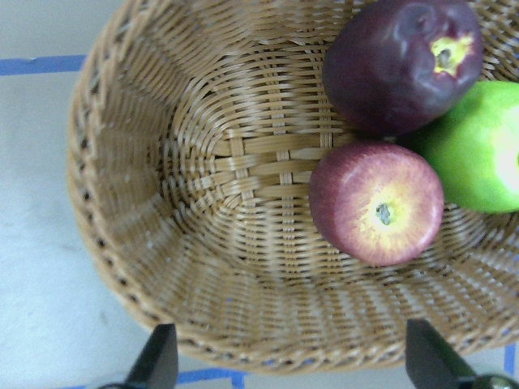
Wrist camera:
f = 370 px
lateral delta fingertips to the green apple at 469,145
It comes to 10.2 centimeters right.
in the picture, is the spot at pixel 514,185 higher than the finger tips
Yes.
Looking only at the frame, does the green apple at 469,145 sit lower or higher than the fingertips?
In the frame, the green apple at 469,145 appears higher than the fingertips.
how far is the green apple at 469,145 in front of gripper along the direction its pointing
I'd say 5.3 centimeters.
